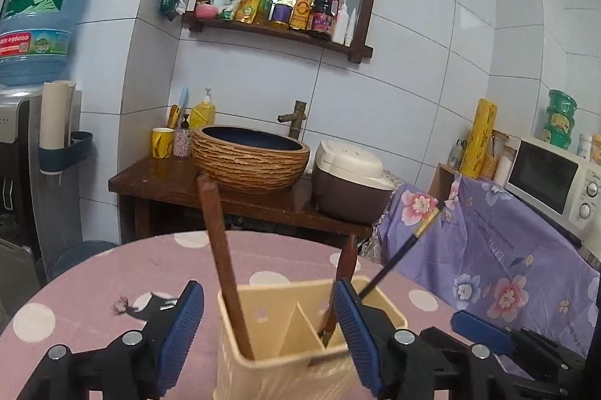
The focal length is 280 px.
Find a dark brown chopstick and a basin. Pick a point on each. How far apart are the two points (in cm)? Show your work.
Dark brown chopstick: at (209, 197), depth ≈ 16.8 cm
Basin: at (246, 160), depth ≈ 72.2 cm
Gap in the image plane ≈ 13.3 cm
Depth gap = 72.2 − 16.8 = 55.4 cm
Straight-line distance = √(gap in the image plane² + depth gap²) = √(13.3² + 55.4²) = 57.0 cm
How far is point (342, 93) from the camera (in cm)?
104.3
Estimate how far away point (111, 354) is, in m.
0.067
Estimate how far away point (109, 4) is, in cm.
53.7
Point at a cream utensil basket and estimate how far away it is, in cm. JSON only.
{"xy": [296, 379], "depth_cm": 16.8}
